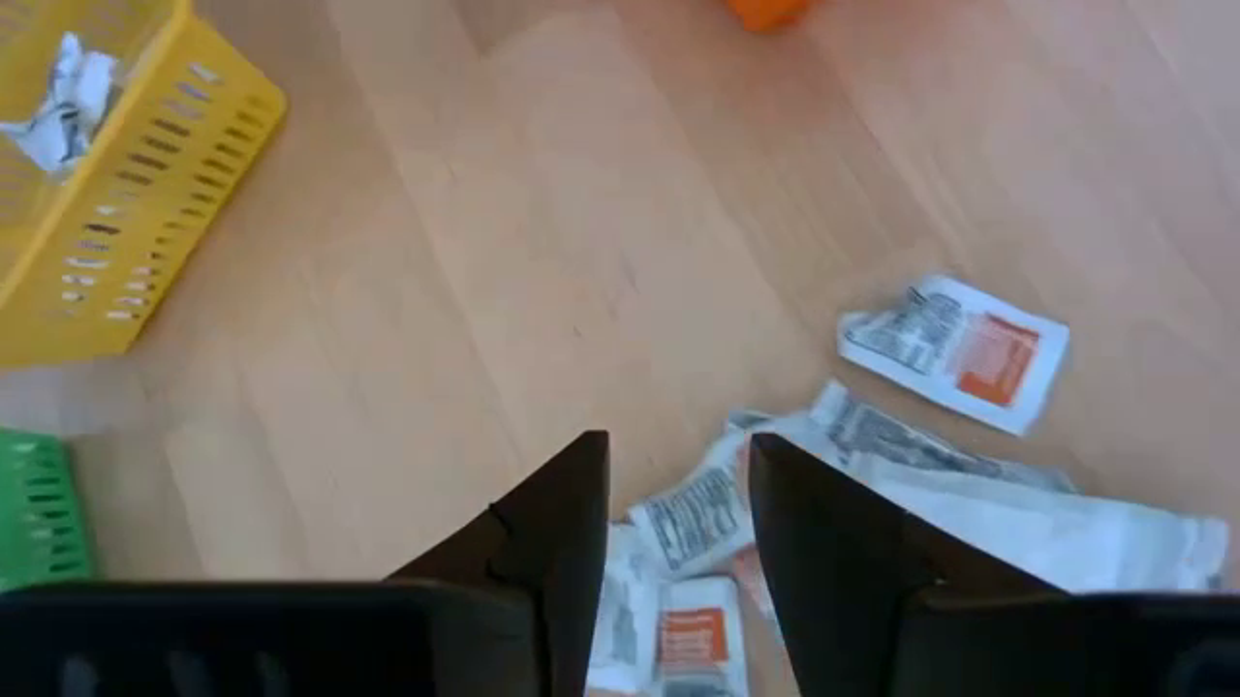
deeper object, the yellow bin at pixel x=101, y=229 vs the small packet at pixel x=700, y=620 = the yellow bin
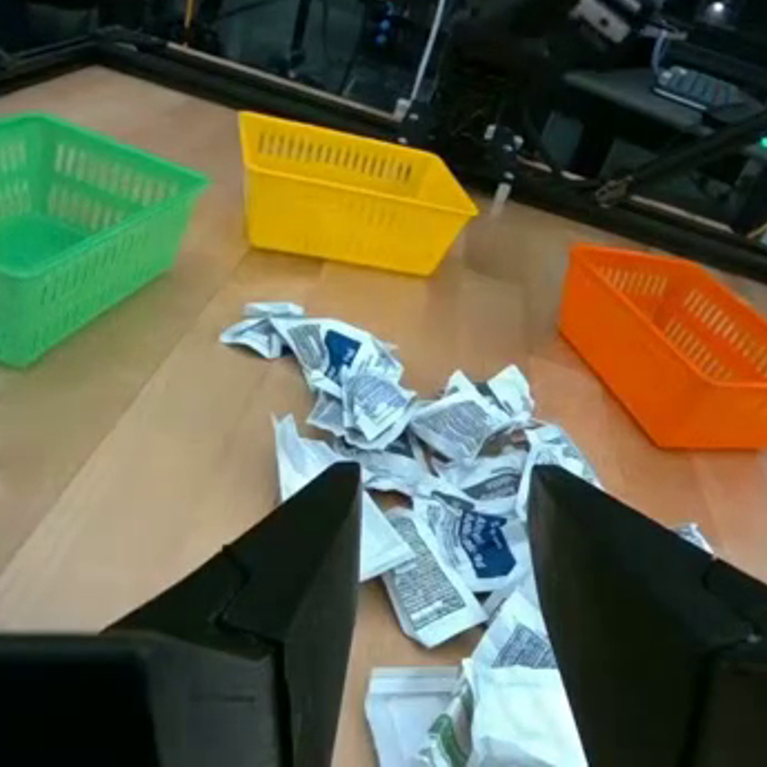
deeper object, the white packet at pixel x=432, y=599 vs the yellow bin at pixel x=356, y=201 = the yellow bin
